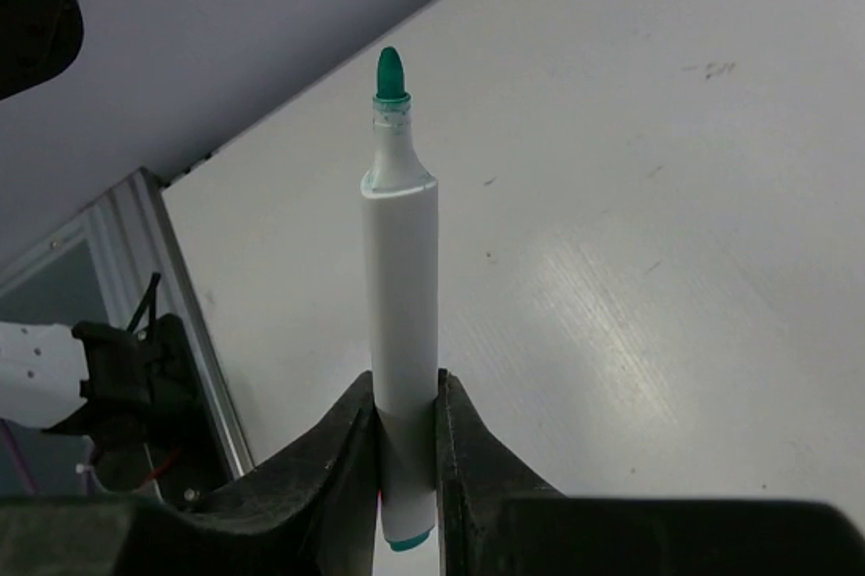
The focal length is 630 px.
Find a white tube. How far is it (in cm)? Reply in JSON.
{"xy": [399, 188], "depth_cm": 10.0}
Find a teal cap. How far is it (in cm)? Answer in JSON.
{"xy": [389, 67], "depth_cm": 9.2}
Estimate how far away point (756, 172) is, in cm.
50.1
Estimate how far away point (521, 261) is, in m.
0.54
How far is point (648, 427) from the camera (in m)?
0.47
